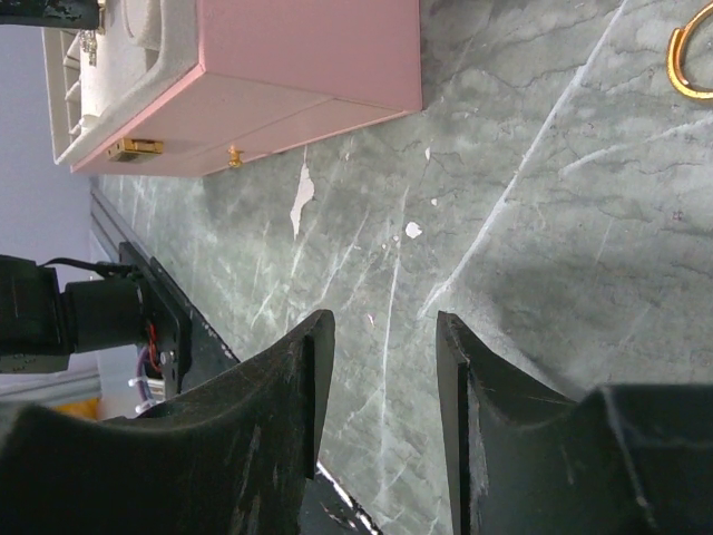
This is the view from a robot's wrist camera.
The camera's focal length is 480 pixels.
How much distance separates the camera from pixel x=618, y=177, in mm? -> ~117 millimetres
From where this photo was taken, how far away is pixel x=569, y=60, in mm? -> ~126 millimetres
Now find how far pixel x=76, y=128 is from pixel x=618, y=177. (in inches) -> ~11.1 inches
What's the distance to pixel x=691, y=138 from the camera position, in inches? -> ~4.1 inches
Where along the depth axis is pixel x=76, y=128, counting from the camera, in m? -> ~0.283 metres
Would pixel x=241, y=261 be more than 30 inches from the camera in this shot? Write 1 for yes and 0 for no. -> 0
